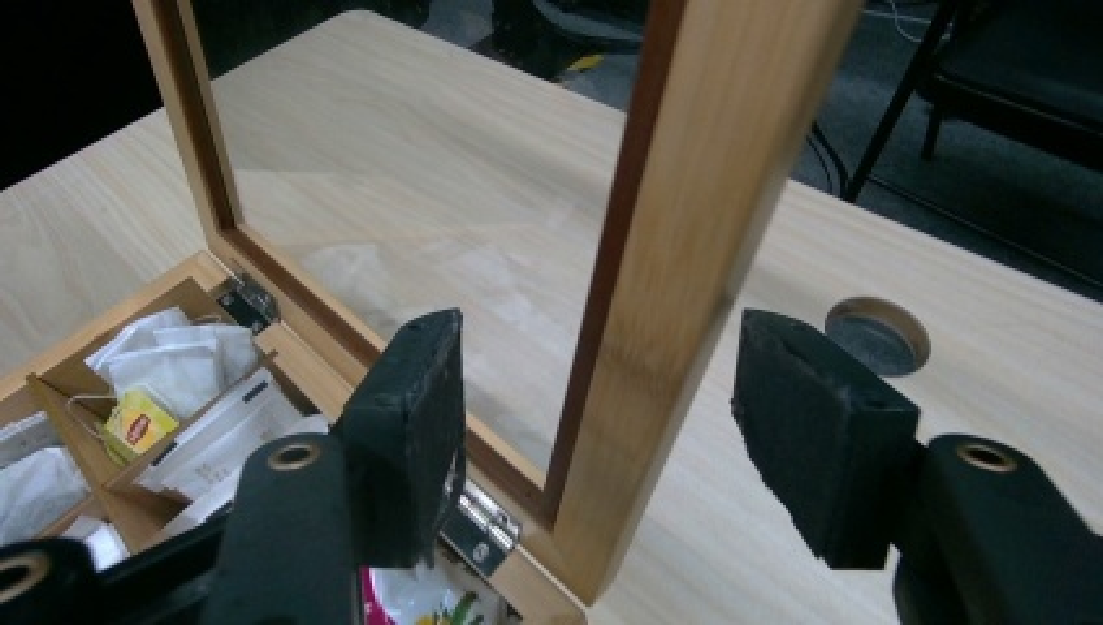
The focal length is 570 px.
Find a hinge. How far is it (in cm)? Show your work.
Pixel: (479, 532)
Edge pixels: (459, 551), (498, 506)
Apparent span = √((498 - 459)² + (551 - 506)²) = 60 px
Actual span ≈ 1.8 cm
Distance from the camera = focal length × actual span / apparent span = 570 × 1.8 / 60 = 17.1 cm
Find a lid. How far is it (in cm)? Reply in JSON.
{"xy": [292, 201], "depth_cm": 38.7}
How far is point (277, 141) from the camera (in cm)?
43.1
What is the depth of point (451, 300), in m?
0.323
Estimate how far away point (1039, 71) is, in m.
0.742
